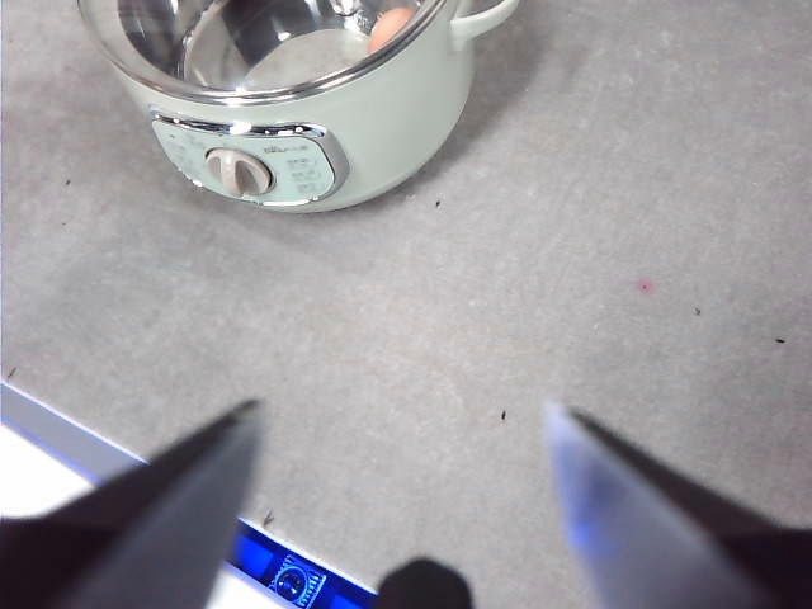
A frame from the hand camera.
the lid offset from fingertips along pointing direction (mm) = 370
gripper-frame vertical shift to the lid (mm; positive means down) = -93
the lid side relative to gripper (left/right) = left
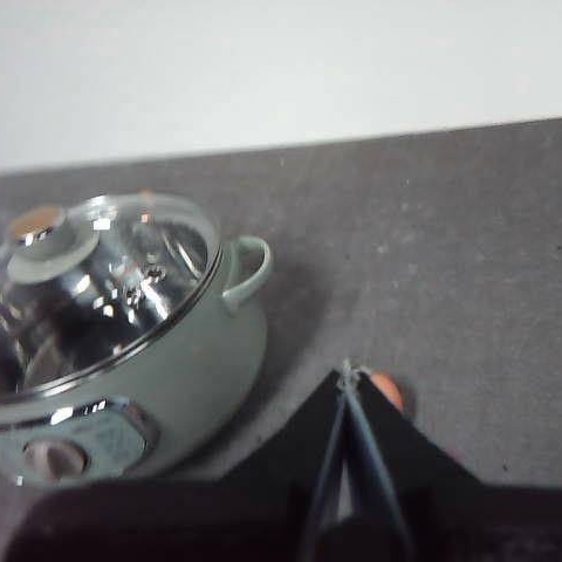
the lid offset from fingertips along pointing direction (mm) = 340
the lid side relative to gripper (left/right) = left
